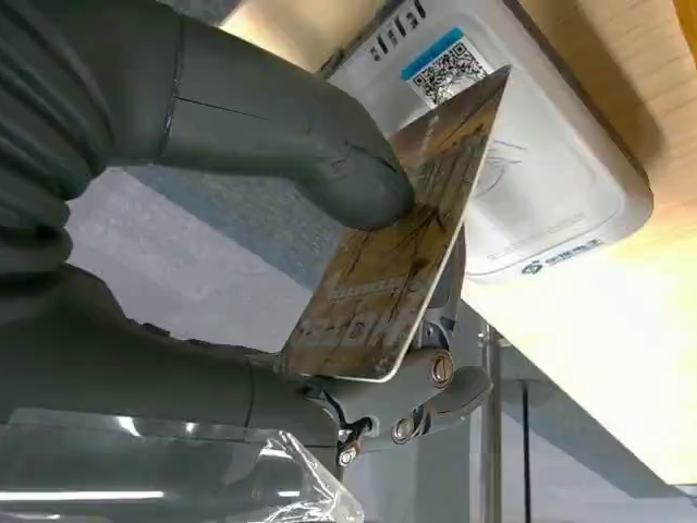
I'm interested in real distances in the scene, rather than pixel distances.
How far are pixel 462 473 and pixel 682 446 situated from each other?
2.520ft

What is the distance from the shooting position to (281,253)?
162.8cm

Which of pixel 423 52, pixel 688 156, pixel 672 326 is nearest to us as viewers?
pixel 423 52

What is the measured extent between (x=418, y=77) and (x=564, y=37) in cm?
5.4

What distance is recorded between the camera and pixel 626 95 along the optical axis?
15.9cm

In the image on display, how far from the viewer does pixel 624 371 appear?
317 millimetres

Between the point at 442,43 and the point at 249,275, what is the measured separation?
66.87 inches

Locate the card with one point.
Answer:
(398, 245)

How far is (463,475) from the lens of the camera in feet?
3.610

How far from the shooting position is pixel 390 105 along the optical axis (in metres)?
0.147

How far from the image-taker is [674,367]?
11.94 inches

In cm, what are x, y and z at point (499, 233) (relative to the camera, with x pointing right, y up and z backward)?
(6.0, 1.1, -18.2)

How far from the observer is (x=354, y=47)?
143 mm

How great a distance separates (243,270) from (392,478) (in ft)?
3.166

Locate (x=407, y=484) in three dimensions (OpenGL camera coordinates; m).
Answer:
(0.132, -0.491, -1.022)

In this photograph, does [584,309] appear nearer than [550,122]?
No

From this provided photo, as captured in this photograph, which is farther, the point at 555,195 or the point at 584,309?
the point at 584,309

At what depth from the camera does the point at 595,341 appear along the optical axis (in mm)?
292
